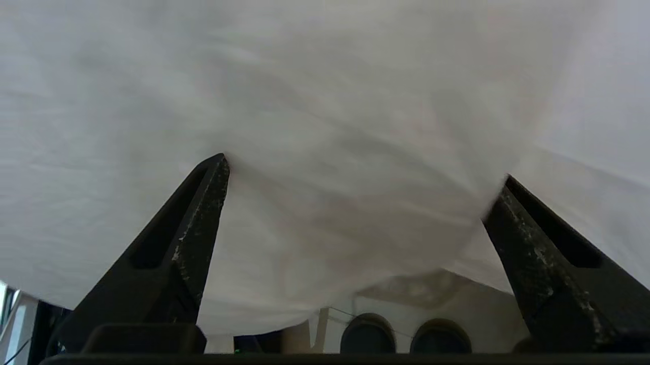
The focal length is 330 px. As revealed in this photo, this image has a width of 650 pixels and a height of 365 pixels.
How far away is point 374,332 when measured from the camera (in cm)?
72.8
